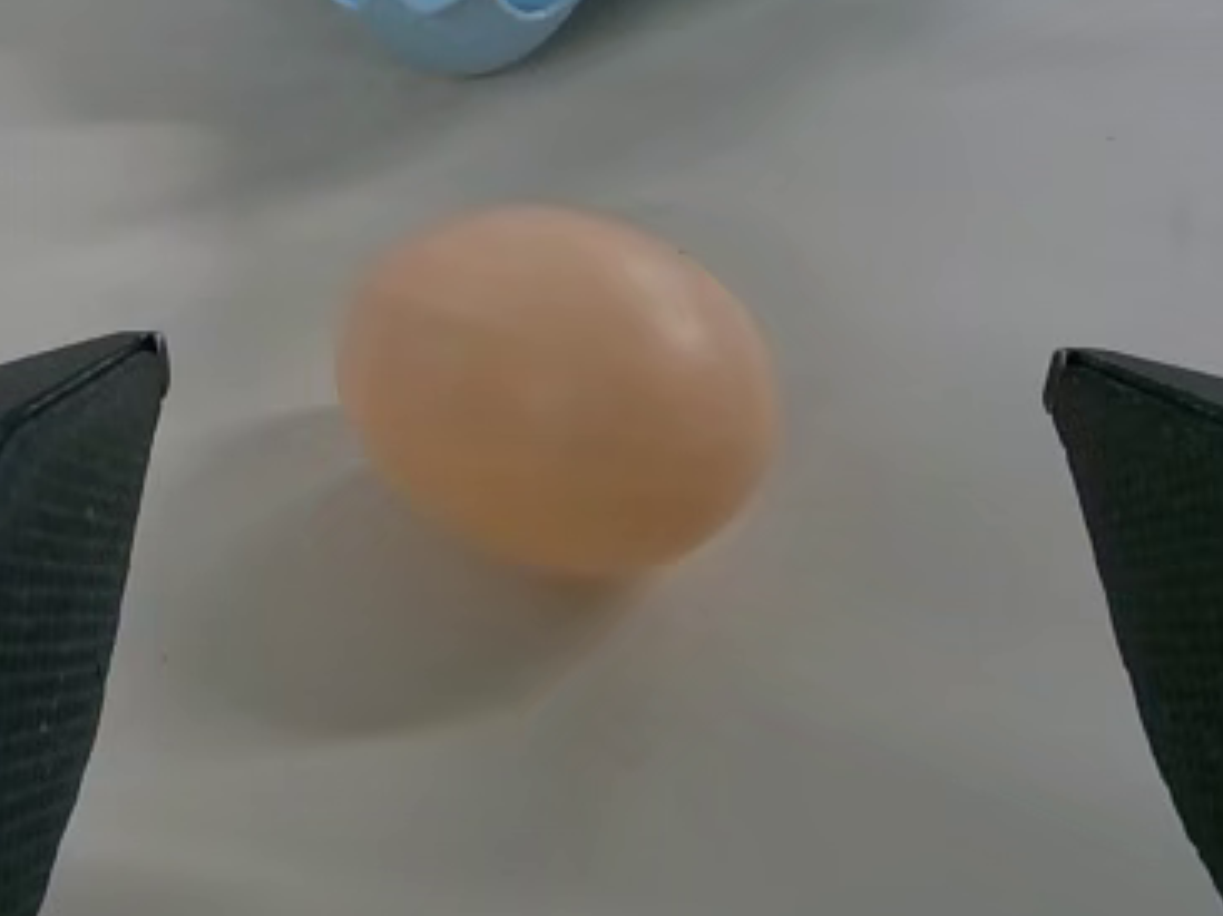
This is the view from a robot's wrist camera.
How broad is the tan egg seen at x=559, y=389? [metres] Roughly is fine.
about 0.05 metres

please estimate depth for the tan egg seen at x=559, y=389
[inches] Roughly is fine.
about 5 inches

